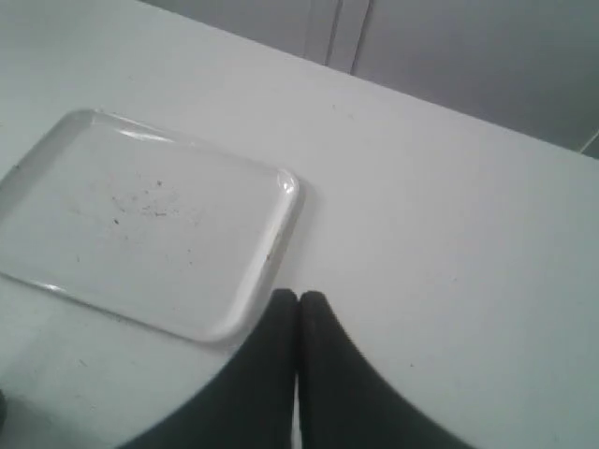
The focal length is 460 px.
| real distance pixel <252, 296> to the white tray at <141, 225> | 0.122 m. |
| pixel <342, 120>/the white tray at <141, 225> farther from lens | Pixel <342, 120>. |
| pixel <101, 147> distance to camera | 0.466 m. |
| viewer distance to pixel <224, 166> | 0.465 m. |
